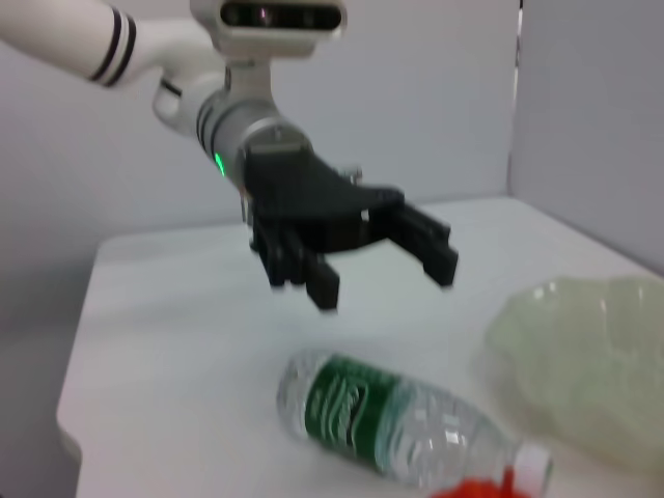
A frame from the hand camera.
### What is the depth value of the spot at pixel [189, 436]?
Its depth is about 0.448m.

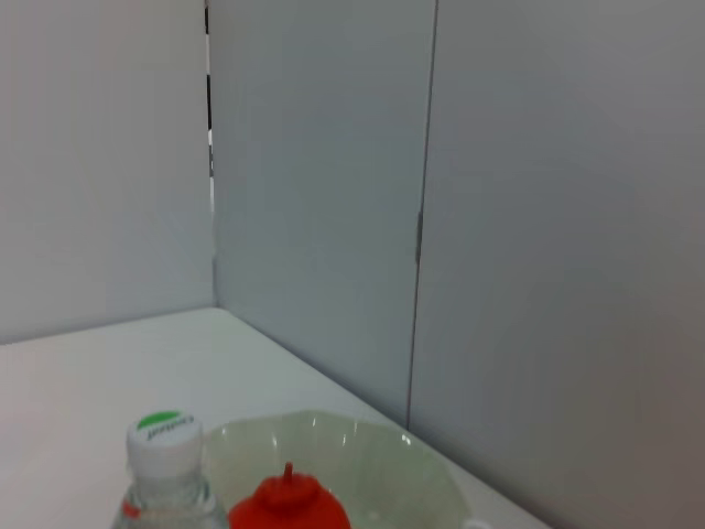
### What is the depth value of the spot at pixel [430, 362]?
Its depth is about 0.622m.

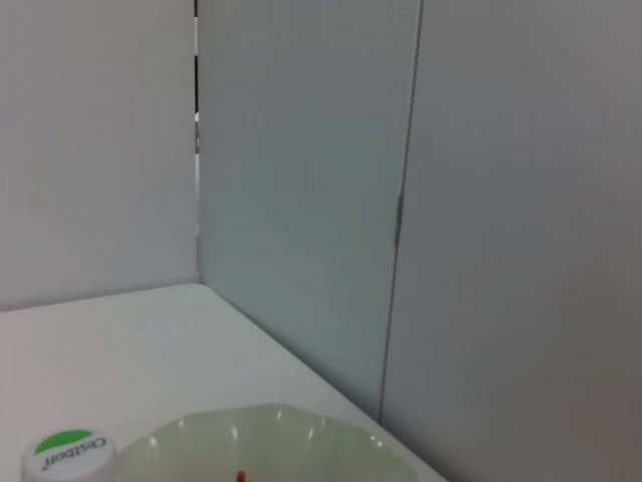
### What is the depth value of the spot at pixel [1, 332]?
Its depth is about 0.689m.

